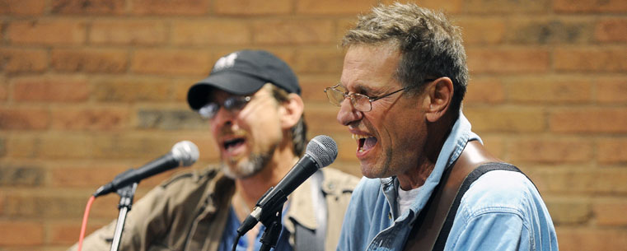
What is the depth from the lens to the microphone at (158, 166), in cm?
483.1
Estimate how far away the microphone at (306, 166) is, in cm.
441.4
